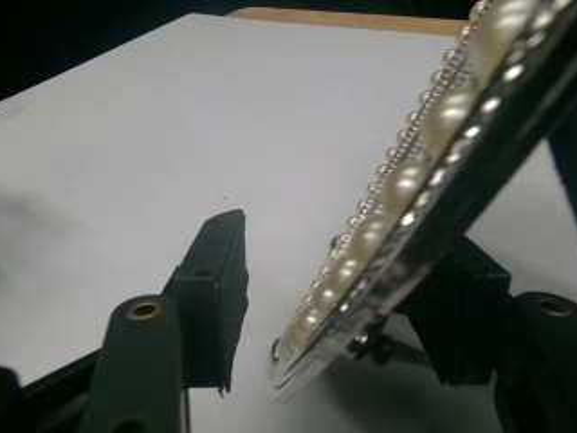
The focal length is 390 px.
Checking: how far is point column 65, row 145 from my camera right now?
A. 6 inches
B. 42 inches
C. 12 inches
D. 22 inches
C

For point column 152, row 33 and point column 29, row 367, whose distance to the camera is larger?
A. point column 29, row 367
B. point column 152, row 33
B

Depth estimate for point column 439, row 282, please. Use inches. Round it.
3 inches

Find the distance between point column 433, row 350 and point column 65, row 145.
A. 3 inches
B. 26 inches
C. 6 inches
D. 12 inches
D

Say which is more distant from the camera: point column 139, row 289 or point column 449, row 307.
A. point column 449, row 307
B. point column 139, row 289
B

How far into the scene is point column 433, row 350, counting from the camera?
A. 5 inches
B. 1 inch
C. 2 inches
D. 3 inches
D

